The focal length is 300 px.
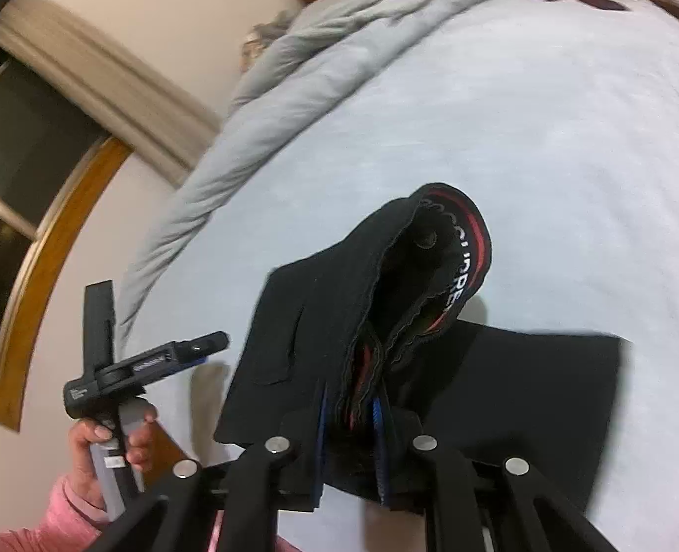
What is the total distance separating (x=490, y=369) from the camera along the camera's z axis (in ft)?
0.628

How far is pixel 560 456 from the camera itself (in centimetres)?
13.1

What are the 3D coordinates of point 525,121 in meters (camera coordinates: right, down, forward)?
(0.252, -0.223, 0.321)

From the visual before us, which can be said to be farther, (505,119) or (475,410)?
(505,119)

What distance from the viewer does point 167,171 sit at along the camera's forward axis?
1121 millimetres

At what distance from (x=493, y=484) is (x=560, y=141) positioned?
390 millimetres

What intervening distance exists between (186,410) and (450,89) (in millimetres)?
718

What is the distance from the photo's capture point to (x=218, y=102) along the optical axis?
1.324 meters

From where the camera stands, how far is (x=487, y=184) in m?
0.305

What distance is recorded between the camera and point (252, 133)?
64.3cm

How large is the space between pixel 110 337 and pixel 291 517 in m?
0.256

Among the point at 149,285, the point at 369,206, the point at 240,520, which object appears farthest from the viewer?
the point at 149,285

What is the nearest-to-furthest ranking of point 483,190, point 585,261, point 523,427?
point 523,427 → point 585,261 → point 483,190

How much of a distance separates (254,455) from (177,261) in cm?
73.7

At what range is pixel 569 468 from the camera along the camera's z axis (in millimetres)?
124

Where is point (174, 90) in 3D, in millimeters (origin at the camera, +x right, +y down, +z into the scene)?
(-790, -914, 1090)

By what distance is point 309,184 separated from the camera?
0.519 m

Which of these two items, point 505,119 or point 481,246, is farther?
point 505,119

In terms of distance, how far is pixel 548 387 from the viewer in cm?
16.2

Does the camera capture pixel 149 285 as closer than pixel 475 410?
No

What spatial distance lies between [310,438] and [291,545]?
10.59 inches

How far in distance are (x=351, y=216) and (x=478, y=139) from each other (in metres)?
0.211

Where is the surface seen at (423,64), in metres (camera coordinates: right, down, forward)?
(0.195, -0.526, 0.587)
